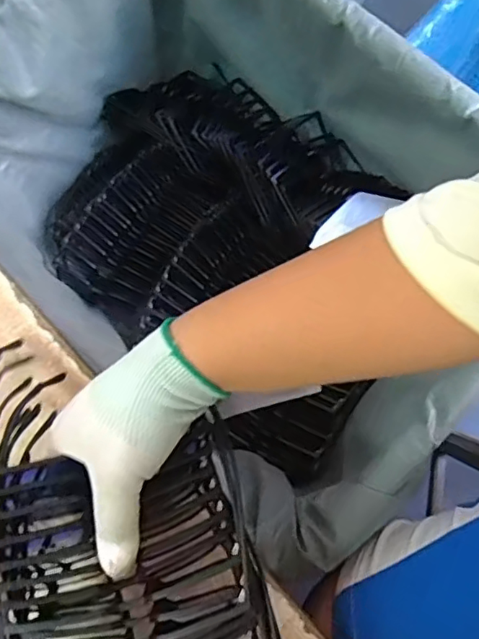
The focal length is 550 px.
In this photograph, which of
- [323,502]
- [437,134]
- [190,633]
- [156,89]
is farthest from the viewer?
[156,89]

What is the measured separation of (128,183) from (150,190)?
3.5 cm

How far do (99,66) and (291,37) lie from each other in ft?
0.899

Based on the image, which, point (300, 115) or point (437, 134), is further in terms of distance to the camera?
point (300, 115)

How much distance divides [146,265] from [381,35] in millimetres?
426

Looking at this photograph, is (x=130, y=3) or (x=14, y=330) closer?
(x=14, y=330)

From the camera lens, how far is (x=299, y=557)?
0.444 m

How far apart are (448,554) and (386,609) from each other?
0.063 metres

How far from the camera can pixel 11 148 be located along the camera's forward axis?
2.463 feet

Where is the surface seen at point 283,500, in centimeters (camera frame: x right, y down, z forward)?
(4.0, 15.8, 50.3)

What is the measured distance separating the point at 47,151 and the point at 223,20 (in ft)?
1.051

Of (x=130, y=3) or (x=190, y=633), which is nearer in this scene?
(x=190, y=633)

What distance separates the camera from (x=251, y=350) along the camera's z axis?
1.027 ft

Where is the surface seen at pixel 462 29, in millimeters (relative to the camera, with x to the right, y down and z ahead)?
(464, -604, 1072)

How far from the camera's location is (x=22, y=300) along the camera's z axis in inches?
18.83

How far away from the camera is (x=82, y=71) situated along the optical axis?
2.381ft

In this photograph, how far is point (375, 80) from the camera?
581 millimetres

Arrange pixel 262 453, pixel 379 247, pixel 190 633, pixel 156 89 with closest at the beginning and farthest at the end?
pixel 379 247 < pixel 190 633 < pixel 262 453 < pixel 156 89

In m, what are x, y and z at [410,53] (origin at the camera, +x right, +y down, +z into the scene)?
(0.178, -0.278, 0.541)

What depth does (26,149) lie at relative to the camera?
77.0 cm

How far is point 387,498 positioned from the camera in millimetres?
452

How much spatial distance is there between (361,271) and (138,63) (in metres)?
0.676

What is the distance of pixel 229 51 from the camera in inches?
28.80
